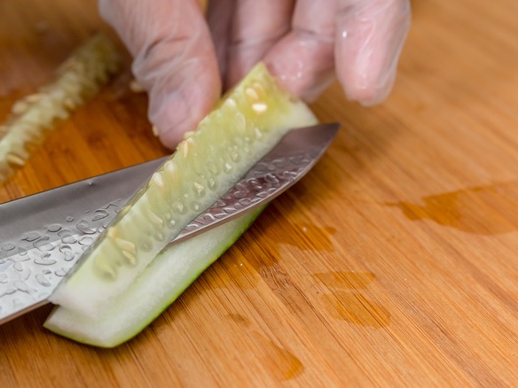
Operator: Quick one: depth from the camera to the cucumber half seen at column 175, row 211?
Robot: 25.5 cm.
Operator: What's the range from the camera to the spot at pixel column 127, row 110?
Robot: 32.2 cm.
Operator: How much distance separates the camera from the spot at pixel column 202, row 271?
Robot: 25.5 cm.
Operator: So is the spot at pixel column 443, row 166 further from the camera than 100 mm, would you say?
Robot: Yes.
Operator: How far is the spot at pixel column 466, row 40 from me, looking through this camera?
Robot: 36.2 cm.
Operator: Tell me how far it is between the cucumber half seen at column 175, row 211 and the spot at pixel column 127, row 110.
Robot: 7.8 cm.
